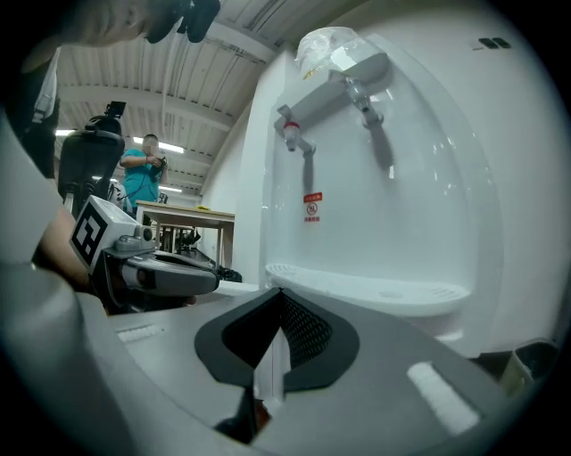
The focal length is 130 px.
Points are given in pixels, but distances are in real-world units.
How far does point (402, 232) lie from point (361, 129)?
0.143 metres

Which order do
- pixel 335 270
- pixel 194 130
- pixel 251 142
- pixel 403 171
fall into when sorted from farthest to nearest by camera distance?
1. pixel 194 130
2. pixel 251 142
3. pixel 335 270
4. pixel 403 171

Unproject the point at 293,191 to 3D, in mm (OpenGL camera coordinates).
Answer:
(15, 61, -239)

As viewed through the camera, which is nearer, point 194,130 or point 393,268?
point 393,268

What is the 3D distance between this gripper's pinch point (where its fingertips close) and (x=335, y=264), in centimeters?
9.2

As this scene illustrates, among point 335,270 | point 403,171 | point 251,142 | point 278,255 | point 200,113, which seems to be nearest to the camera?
point 403,171

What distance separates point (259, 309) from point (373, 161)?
189 millimetres

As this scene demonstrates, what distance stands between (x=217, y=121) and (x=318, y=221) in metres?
3.095

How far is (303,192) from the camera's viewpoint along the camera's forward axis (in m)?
0.219

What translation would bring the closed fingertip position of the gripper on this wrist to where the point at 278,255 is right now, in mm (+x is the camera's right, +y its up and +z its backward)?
(-4, -1, -126)

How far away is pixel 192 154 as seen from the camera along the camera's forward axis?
3156mm

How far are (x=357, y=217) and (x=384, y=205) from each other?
35 millimetres

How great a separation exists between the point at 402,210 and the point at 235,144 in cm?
266.3

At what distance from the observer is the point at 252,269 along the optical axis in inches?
27.79

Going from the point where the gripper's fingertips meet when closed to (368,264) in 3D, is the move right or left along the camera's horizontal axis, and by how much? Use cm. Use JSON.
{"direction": "right", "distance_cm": 10.0}

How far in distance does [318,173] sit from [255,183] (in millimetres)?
642

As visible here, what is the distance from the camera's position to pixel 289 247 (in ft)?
0.751

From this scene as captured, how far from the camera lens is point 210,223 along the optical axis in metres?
1.493

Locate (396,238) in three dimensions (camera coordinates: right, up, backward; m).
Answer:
(0.113, -0.014, -0.113)

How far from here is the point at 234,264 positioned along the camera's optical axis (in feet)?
2.974

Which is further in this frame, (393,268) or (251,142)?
(251,142)

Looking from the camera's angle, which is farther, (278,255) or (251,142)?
(251,142)

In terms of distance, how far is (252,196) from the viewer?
0.782m

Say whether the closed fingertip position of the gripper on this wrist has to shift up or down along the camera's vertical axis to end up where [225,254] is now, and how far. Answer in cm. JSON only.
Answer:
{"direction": "down", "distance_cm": 35.6}

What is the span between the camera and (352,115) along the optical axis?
155 millimetres

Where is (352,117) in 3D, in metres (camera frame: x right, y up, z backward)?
(0.101, 0.160, -0.155)

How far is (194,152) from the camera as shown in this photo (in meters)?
3.198
